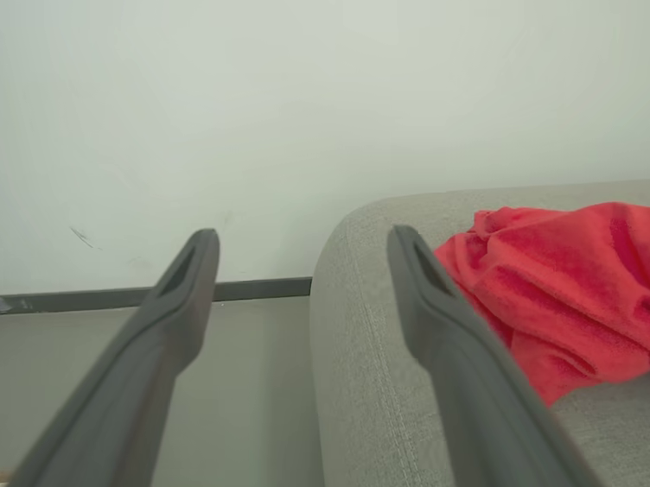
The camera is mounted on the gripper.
The spot at (x=329, y=30) appears at a camera distance of 627 mm.
The distance between the lens and the spot at (x=272, y=281) is 869 mm.
The distance separating the spot at (x=94, y=460) and the spot at (x=272, y=281) is roughly 817 mm.
From where the picture was taken, the spot at (x=274, y=174) is about 744 mm away.
